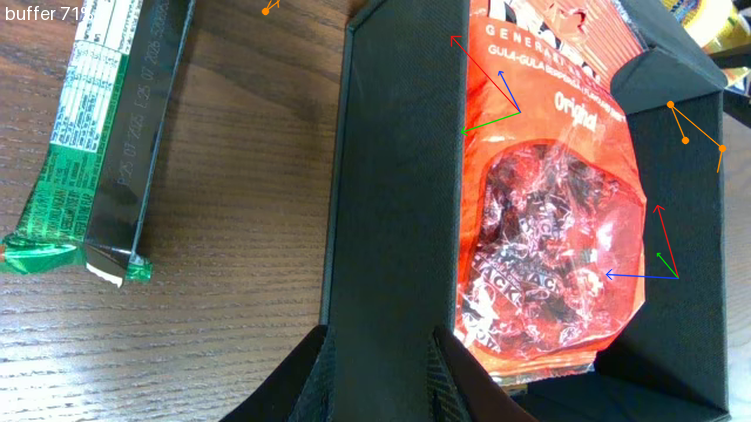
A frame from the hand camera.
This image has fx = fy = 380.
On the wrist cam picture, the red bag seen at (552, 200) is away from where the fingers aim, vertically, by 16mm up.
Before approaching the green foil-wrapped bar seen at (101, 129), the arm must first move 84mm to the left and 44mm up.
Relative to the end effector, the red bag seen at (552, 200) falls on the right.
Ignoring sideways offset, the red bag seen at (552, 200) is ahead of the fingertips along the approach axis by 53mm.
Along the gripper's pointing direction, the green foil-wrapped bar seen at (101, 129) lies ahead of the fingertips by 44mm.
